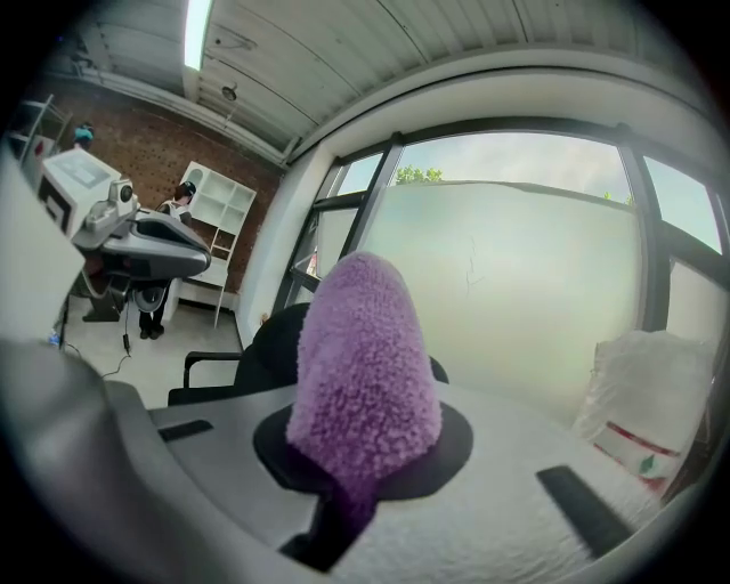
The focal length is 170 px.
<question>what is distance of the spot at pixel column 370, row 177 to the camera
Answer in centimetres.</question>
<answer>Roughly 156.2 centimetres from the viewpoint.</answer>
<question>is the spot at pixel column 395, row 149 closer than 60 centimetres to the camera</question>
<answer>no</answer>
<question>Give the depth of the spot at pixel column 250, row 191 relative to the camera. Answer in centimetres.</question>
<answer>Maybe 201.5 centimetres.</answer>
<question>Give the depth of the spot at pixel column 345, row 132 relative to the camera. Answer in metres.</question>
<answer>Depth: 1.420 metres.</answer>
